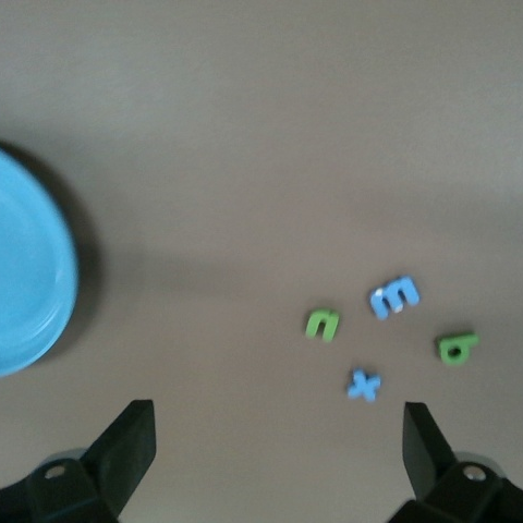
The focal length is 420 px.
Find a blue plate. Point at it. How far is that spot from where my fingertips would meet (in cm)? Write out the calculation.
Where the fingertips would meet: pixel (278, 425), depth: about 16.4 cm
Blue plate: pixel (14, 256), depth: about 34.0 cm
Ahead = object depth - fingertip depth = 34.0 - 16.4 = 17.6 cm
Right of the fingertips: about -22.6 cm
Down from the fingertips: about -7.0 cm
Straight-line distance = sqrt(ahead^2 + right^2 + down^2) = sqrt(17.6^2 + (-22.6)^2 + (-7.0)^2) = 29.5 cm
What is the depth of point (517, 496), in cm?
10.3
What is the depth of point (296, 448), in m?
0.389
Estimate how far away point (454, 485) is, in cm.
10.0
